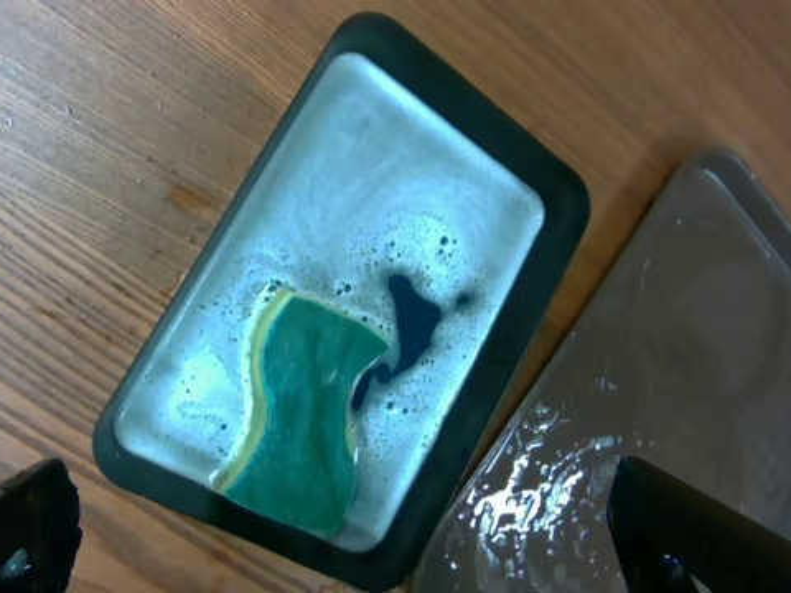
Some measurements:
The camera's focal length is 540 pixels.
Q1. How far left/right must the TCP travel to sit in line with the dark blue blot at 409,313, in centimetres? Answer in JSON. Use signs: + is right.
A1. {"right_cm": 4.0}

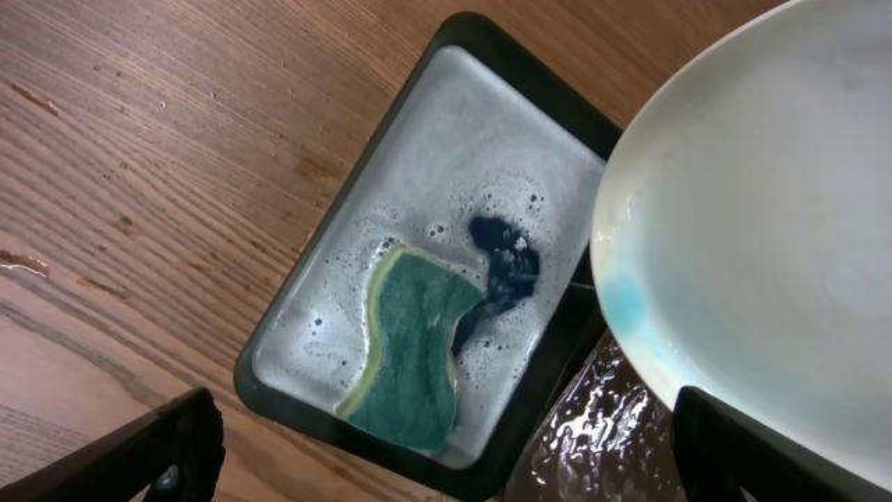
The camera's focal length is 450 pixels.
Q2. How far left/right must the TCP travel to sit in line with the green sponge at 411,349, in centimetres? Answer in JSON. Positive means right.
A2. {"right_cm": -2.2}

